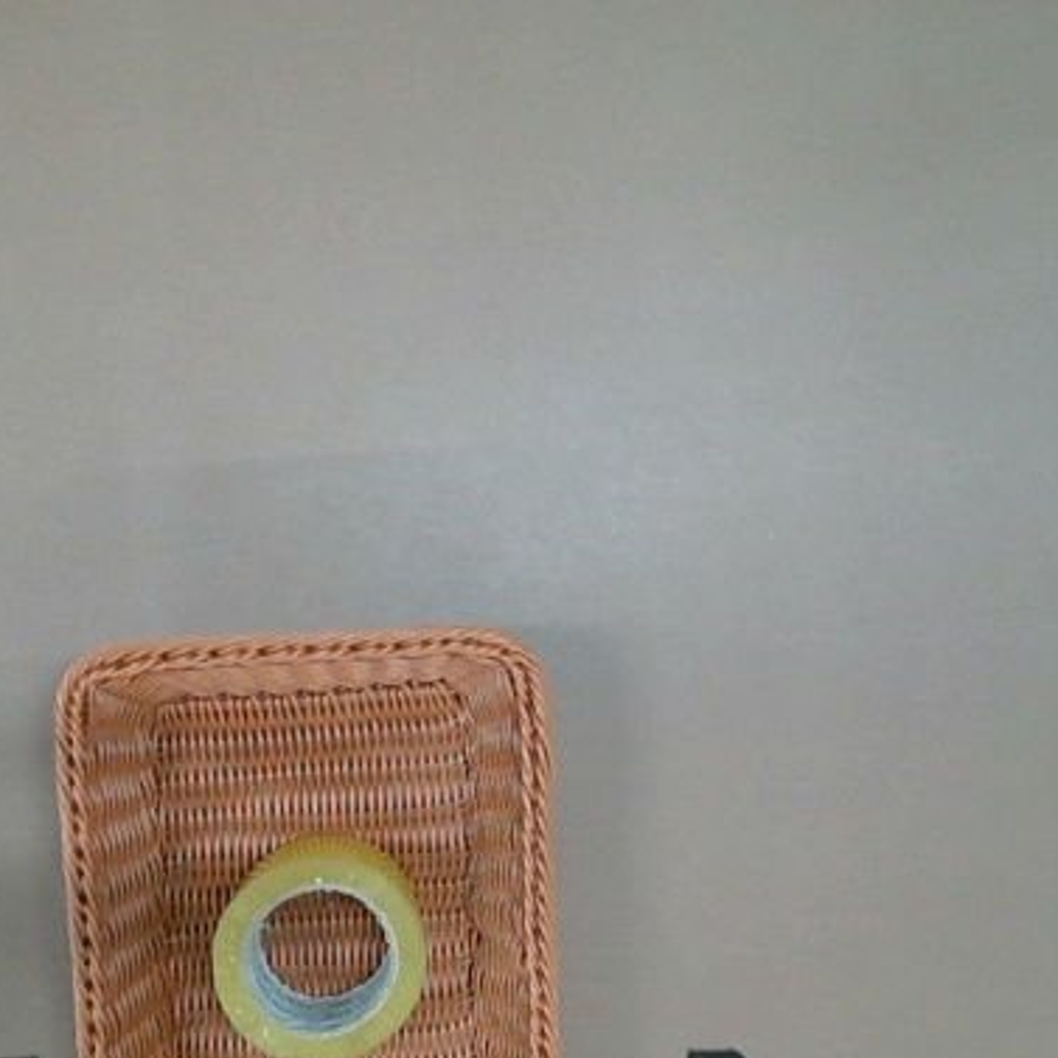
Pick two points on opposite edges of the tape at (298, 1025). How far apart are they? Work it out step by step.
Actual size ≈ 10.8 cm
Edge pixels: (214, 949), (425, 949)
Size in the image = 425 - 214 = 211 px
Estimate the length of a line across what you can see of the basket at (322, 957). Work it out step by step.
Actual size ≈ 23.8 cm
Edge pixels: (76, 973), (552, 943)
Size in the image = √((552 - 76)² + (973 - 943)²) = 477 px
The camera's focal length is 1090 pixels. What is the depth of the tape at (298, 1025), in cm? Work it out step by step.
Depth = focal length · actual size / size in the image = 1090 · 10.8 / 211 = 55.8 cm
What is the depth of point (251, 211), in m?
0.574
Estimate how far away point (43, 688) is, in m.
0.591
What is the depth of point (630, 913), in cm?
61.5
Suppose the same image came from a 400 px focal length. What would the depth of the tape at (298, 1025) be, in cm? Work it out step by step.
Depth = focal length · actual size / size in the image = 400 · 10.8 / 211 = 20.5 cm
